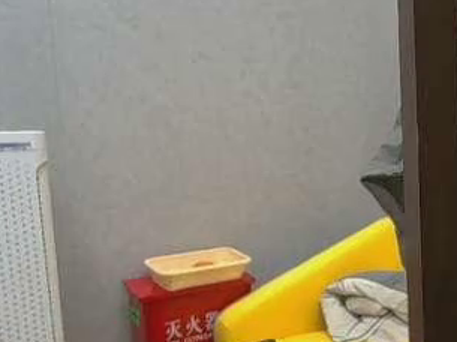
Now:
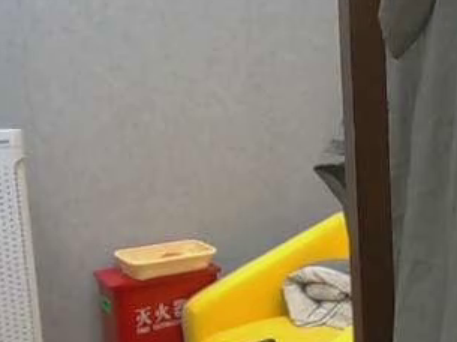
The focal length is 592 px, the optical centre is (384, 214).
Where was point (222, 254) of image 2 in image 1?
[257, 264]
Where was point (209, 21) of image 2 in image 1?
[245, 17]
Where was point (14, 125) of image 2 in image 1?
[38, 126]
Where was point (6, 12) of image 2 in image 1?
[35, 8]
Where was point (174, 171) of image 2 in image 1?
[208, 175]
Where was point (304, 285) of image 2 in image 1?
[344, 298]
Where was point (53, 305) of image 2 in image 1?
[80, 315]
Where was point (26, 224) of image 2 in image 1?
[47, 232]
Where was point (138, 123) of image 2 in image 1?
[171, 125]
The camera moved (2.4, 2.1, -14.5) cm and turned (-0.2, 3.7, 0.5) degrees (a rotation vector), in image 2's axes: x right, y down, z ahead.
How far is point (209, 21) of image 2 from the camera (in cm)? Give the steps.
Match in image 1: (245, 17)
Lens distortion: small
Corrected for the turn = (245, 17) rotated by (0.2, -3.7, -0.5) degrees = (202, 13)
Disparity in y = 13 − 21 = -8 px, too small to triangulate
Depth ≈ 207.6 cm
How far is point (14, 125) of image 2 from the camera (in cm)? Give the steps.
Match in image 1: (38, 126)
Lens distortion: too large to triangulate
Depth ≈ 172.0 cm
